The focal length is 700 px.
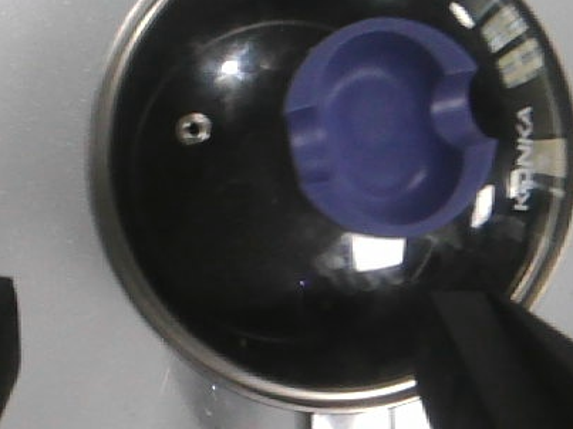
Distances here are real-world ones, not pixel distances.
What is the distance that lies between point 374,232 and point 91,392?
6.89 inches

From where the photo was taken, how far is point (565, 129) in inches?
9.68

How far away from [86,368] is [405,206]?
0.18m

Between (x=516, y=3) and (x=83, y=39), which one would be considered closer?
(x=516, y=3)

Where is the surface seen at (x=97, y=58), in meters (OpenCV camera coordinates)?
(-0.086, -0.071, 0.309)

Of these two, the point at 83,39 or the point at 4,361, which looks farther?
the point at 83,39

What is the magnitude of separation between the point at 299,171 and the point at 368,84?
31 mm

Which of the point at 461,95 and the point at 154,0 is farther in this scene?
the point at 154,0

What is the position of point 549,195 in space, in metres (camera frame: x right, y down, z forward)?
(0.088, -0.007, 0.244)

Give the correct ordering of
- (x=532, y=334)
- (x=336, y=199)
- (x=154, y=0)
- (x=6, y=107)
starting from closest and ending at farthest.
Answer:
(x=532, y=334) < (x=336, y=199) < (x=154, y=0) < (x=6, y=107)

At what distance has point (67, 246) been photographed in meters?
0.30

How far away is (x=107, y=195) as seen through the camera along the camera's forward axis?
224mm

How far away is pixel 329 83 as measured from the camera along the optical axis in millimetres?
188

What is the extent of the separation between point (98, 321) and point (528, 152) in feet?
0.62

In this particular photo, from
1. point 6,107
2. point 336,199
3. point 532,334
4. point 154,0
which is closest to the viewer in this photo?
point 532,334

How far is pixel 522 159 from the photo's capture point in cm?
24.0

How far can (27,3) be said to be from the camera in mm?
303

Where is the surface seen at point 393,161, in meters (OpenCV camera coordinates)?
(0.029, -0.015, 0.191)

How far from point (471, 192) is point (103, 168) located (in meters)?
0.11

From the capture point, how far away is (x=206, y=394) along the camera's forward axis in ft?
1.03

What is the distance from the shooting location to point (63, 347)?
0.30m

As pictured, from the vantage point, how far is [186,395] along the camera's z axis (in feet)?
1.02

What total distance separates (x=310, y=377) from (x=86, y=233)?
0.420 feet
